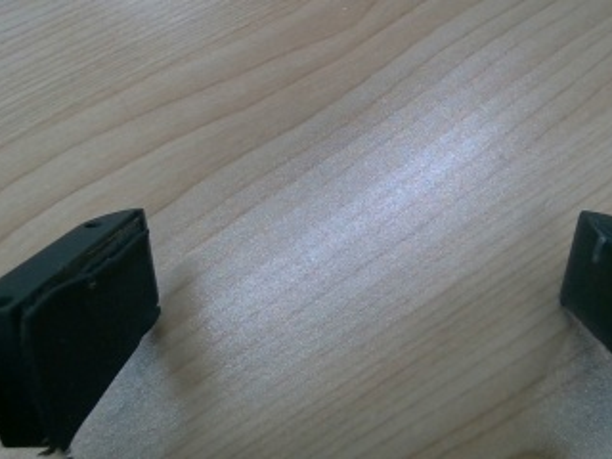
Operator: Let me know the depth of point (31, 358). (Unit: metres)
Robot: Roughly 0.058 m.
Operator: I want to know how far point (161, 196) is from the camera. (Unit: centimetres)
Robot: Roughly 11.7 cm.
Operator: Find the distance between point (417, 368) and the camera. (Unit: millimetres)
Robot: Roughly 97 mm.
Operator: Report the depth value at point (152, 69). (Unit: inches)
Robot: Roughly 5.2 in.
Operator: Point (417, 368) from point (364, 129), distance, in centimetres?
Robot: Roughly 6.7 cm.
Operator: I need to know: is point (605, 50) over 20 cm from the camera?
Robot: No.
